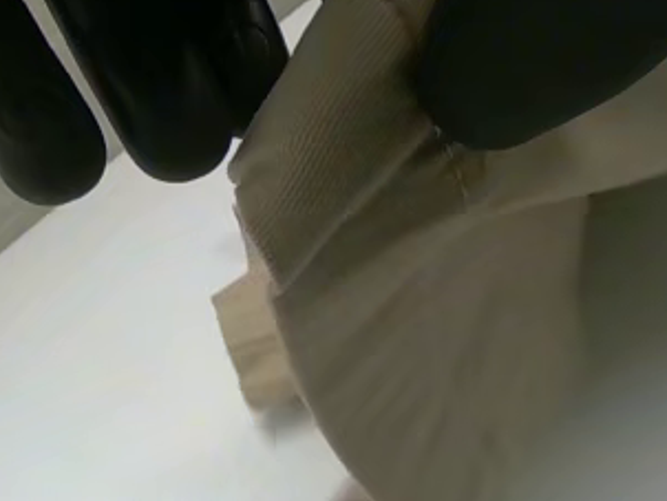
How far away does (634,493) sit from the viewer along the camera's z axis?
0.322 metres

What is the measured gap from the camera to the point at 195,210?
2.273 feet

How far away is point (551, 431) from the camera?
35.8cm

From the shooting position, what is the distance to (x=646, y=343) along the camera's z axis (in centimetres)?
36.7

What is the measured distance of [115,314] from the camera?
632mm

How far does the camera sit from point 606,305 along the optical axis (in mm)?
392

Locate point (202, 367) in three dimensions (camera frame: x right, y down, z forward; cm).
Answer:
(-7.9, 6.9, 52.2)

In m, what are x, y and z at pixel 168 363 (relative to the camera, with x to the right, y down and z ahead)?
(-0.104, 0.070, 0.545)

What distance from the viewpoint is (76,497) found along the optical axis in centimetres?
49.3

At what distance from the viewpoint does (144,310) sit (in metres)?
0.615

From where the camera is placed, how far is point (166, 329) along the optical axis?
57.7cm

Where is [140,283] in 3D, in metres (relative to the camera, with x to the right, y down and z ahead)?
(-0.145, 0.024, 0.647)
